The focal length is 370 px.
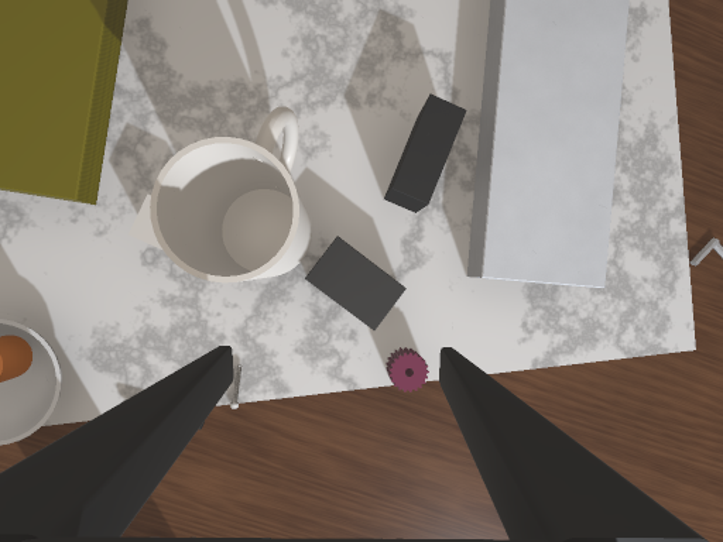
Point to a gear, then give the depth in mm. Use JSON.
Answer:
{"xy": [411, 374], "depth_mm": 280}

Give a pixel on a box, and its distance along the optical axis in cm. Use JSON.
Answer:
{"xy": [548, 141], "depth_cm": 27.3}

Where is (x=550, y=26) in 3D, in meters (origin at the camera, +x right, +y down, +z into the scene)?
(0.137, -0.178, 0.272)

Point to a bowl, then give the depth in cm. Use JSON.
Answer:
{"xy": [30, 387], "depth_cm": 27.3}

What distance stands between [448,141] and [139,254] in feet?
0.790

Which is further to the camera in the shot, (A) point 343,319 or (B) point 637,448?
(B) point 637,448

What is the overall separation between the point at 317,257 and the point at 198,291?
0.094m

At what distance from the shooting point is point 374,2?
29.4 cm

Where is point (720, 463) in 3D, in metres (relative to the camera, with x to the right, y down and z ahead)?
(0.307, 0.165, 0.320)

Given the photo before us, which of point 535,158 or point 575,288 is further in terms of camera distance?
point 575,288

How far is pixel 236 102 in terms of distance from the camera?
0.286 metres

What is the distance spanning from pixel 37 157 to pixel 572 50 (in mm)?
384

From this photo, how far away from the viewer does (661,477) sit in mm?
316

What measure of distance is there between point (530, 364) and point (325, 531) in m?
0.210

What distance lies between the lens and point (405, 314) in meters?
0.297

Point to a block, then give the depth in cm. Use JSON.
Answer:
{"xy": [355, 282], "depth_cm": 26.4}

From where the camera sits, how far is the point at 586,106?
27.5 cm

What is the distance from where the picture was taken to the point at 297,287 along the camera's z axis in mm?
291

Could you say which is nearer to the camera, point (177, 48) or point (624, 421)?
point (177, 48)

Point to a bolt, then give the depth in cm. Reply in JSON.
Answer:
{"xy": [236, 388], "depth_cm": 28.3}

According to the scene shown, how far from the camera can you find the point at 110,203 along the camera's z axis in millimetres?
280

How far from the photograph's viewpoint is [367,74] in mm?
294

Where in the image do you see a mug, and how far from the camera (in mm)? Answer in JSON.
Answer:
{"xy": [233, 206], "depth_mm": 283}
